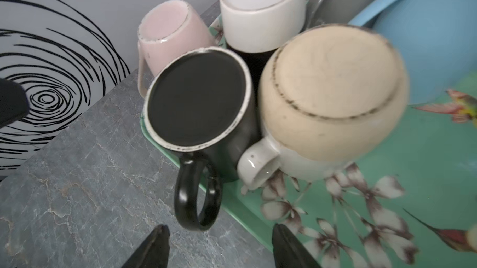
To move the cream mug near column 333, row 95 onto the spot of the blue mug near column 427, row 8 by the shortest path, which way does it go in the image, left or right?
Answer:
right
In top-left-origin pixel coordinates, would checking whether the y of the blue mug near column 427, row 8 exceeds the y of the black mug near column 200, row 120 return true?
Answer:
no
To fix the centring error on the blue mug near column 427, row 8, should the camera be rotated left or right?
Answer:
right
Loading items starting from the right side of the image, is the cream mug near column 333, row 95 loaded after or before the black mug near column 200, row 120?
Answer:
before
